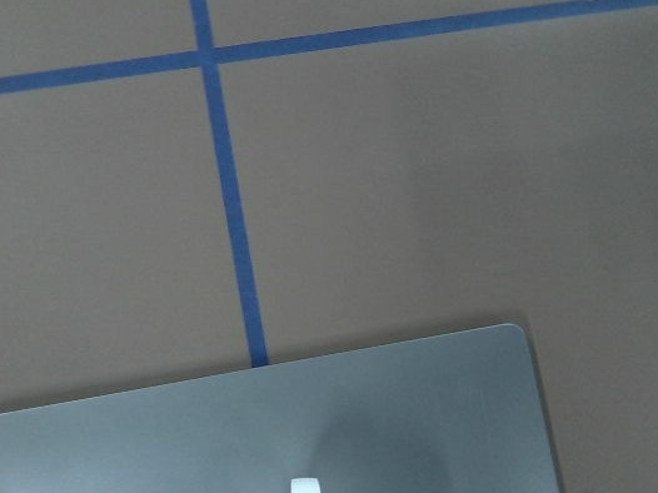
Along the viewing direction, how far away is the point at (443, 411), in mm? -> 319 mm.
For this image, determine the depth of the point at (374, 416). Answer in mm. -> 316 mm.
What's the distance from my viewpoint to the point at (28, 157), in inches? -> 12.8 in.
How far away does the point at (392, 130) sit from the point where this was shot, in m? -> 0.344 m.
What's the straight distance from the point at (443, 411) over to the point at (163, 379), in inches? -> 6.1 in.
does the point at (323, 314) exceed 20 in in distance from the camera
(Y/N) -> N.
